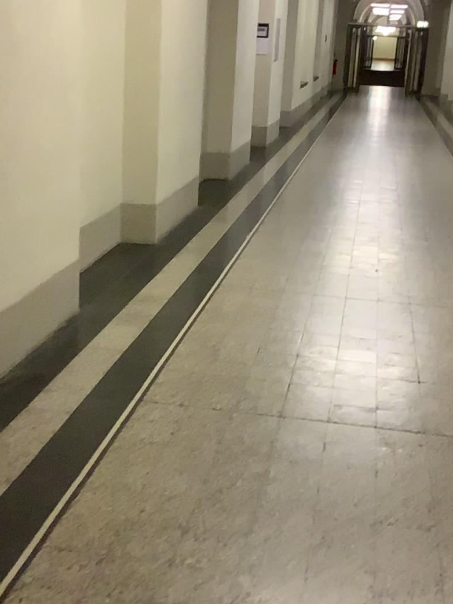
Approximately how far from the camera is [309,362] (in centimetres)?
453

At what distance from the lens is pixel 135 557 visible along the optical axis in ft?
9.18

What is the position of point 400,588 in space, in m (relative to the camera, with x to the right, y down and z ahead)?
(0.51, 0.84, 2.72)

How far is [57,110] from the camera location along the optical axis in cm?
469

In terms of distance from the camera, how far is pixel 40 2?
14.0ft

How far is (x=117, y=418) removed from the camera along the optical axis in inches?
149

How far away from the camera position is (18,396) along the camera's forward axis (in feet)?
13.0

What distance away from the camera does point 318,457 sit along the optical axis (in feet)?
11.6

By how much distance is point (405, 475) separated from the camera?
135 inches

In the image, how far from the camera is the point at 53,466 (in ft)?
11.0
